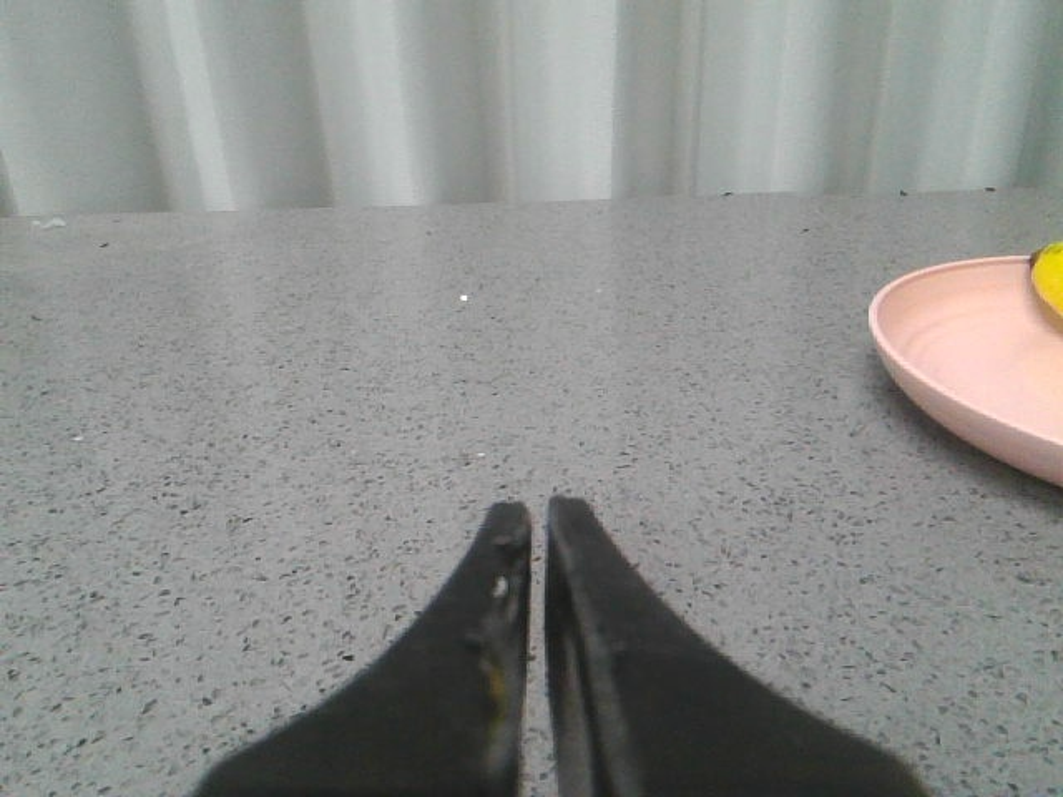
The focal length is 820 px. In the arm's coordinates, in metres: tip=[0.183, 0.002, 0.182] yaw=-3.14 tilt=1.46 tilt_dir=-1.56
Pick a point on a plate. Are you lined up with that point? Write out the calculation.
Plate: pixel (969, 341)
Where the gripper would land if it went straight down: below the picture
Gap right in the picture: about 0.194 m
Gap up in the picture: about 0.240 m
Picture right, in the arm's axes = (cos(yaw), sin(yaw)) = (cos(-3.14), sin(-3.14)) = (-1.000, -0.002)
Picture up, in the arm's axes = (-sin(yaw), cos(yaw)) = (0.002, -1.000)
Move = gap right * picture right + gap up * picture up = 0.194 * (-1.000, -0.002) + 0.240 * (0.002, -1.000) = (-0.194, -0.240) m
Target = tip + move = (0.183, 0.002) + (-0.194, -0.240) = (-0.011, -0.238) m
Length of the move = sqrt((-0.194)^2 + (-0.240)^2) = 0.309 m
Lined up (within 0.02 m)? 0.309 >= 0.02, so no
